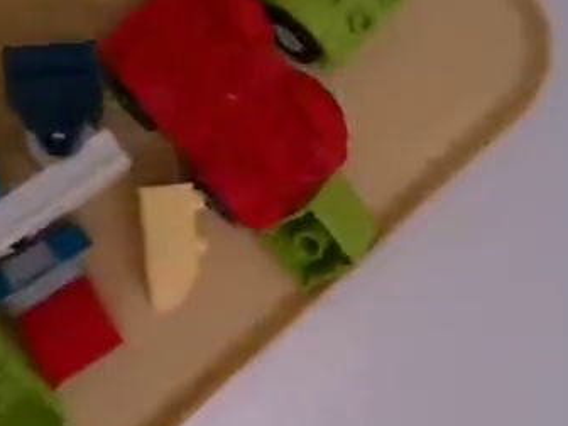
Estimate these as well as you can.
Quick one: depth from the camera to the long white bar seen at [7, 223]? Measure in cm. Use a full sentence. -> The depth of the long white bar seen at [7, 223] is 22.2 cm.
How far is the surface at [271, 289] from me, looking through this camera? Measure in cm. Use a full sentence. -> Along the camera's viewing axis, the surface at [271, 289] is 29.1 cm out.
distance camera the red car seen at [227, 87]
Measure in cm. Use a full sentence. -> The red car seen at [227, 87] is at a depth of 25.3 cm.
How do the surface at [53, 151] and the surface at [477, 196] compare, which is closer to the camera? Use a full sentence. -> Between the surface at [53, 151] and the surface at [477, 196], the lens is nearest to the surface at [53, 151].
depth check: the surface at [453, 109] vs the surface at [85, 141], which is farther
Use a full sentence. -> Ranking the surface at [453, 109] and the surface at [85, 141] by depth, the farther comes out as the surface at [453, 109].
